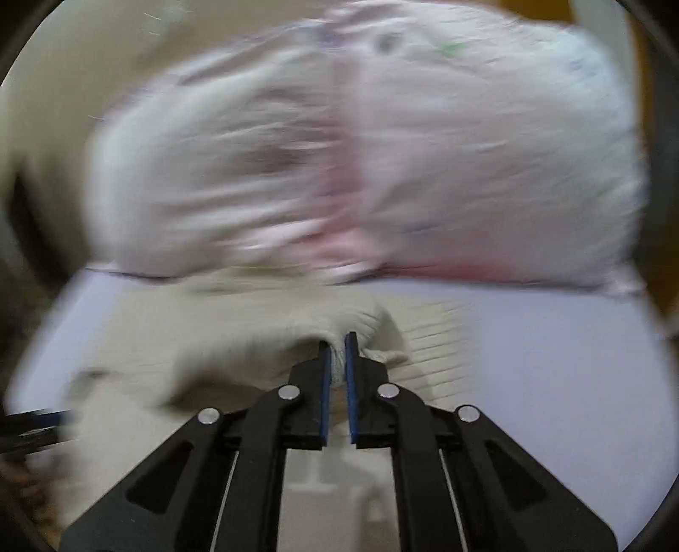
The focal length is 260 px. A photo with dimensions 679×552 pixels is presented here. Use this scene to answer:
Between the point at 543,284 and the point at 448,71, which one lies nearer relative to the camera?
the point at 448,71

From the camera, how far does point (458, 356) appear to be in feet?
0.728

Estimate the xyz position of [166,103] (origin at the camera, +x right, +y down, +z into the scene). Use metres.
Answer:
(-0.230, -0.235, 0.232)

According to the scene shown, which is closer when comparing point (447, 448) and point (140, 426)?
point (447, 448)

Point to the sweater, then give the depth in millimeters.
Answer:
(170, 340), 248 millimeters

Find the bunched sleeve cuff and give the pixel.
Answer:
(365,323)

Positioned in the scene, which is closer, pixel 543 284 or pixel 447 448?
pixel 447 448

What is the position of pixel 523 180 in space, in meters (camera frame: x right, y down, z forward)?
(0.174, -0.093, 0.185)

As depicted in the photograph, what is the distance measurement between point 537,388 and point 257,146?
0.381 m

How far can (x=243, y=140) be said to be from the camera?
9.62 inches

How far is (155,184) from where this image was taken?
0.266 metres

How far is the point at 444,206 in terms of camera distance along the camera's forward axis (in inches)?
9.02

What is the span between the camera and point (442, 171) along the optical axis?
212 millimetres

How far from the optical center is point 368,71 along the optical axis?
20.7 cm

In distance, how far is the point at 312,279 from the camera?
30.7 cm

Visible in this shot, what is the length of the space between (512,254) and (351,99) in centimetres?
24.7

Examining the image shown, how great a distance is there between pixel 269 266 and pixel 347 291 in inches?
3.85

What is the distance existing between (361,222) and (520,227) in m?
0.172

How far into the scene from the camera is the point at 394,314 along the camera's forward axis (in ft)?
0.866
